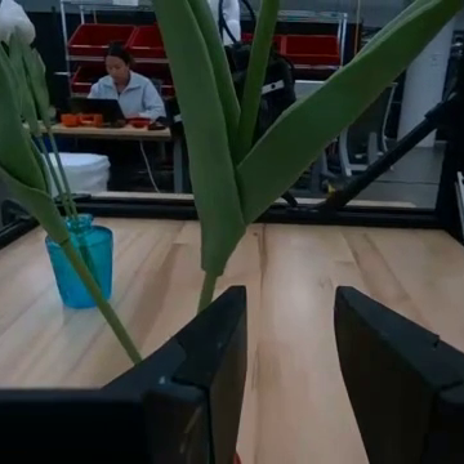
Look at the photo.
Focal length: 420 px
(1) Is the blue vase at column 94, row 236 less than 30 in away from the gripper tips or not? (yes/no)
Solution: Yes
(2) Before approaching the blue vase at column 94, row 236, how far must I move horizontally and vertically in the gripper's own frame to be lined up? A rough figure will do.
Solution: Left: 19 cm; down: 10 cm
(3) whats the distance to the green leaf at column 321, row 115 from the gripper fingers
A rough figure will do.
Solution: ~5 cm
